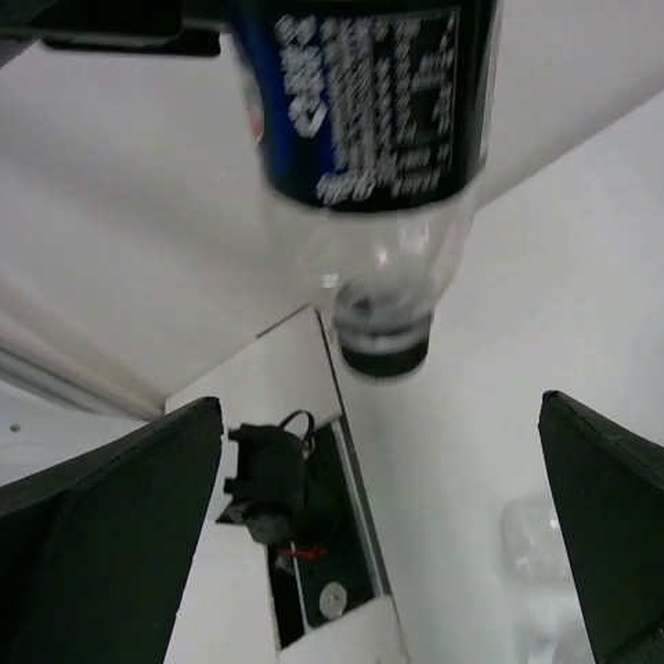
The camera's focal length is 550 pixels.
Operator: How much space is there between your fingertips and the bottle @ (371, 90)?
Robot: Around 8.1 cm.
